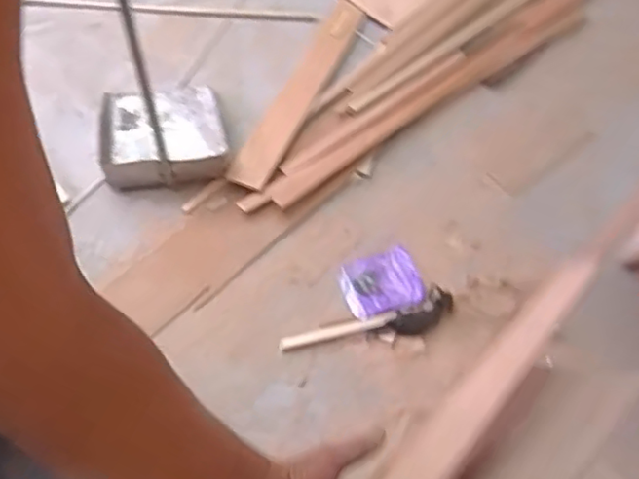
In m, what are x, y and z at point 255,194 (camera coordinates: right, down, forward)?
(-0.154, -0.110, 1.496)

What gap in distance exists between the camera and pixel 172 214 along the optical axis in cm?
149.7

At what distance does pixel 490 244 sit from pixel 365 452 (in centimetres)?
100.4

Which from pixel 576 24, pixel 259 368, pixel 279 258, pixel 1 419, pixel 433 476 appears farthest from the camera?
pixel 576 24

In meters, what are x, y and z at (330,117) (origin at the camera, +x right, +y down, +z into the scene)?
(0.029, -0.320, 1.617)

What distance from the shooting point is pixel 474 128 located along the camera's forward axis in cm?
161.6

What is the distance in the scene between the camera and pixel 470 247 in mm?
1484

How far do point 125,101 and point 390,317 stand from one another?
0.88 m

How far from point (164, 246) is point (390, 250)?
54.4 cm

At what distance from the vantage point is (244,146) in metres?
1.59

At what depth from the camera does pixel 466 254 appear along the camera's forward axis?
1482 millimetres

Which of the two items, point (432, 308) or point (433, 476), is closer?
point (433, 476)

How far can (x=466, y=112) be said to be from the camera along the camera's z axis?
5.386ft

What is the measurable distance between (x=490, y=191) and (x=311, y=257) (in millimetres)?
479

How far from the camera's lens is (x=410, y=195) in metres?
1.56

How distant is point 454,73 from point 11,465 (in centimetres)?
151.1

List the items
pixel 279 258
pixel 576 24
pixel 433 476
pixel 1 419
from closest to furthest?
1. pixel 1 419
2. pixel 433 476
3. pixel 279 258
4. pixel 576 24

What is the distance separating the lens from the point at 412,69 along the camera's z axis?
1724 millimetres

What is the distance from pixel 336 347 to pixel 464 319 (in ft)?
0.99

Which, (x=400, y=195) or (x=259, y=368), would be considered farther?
(x=400, y=195)

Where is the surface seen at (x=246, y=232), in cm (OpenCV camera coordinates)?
(-17.4, -1.8, 148.2)

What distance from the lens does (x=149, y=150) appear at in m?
1.62
